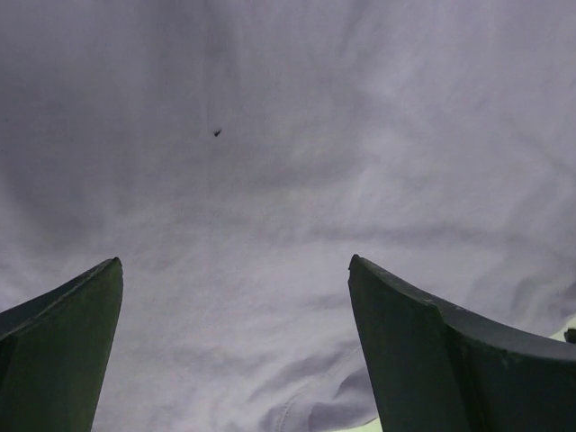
Going 4cm along the direction the fingers point: short of the cloth at x=410, y=148 still? Return a boolean.

true

How far to the side of the end effector does the cloth at x=410, y=148 lie? Roughly is fine.

right by 9cm

